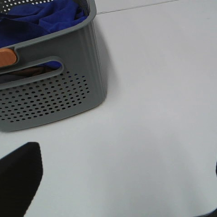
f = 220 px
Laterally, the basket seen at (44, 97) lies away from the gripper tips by 5.5 inches left.
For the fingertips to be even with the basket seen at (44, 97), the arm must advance 10.0 inches.
